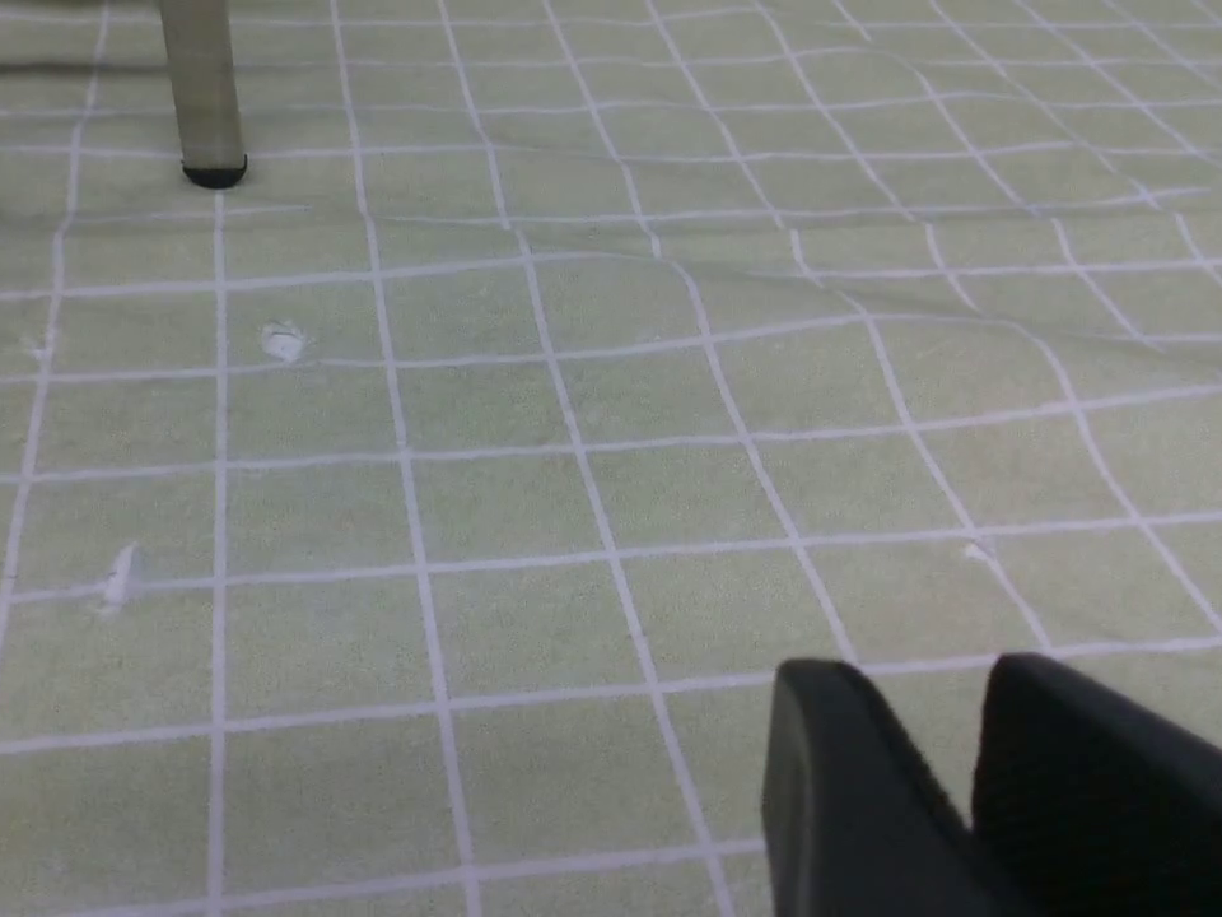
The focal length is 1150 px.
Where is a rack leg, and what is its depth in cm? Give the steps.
Pixel: (204, 91)
Edges: (174, 96), (236, 88)
Apparent size = √((236 - 174)² + (96 - 88)²) = 63 px
Real size ≈ 2.1 cm
Distance = focal length × real size / apparent size = 1150 × 2.1 / 63 = 38.3 cm
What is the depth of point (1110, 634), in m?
0.270
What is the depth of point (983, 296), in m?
0.385
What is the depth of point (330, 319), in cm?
35.1
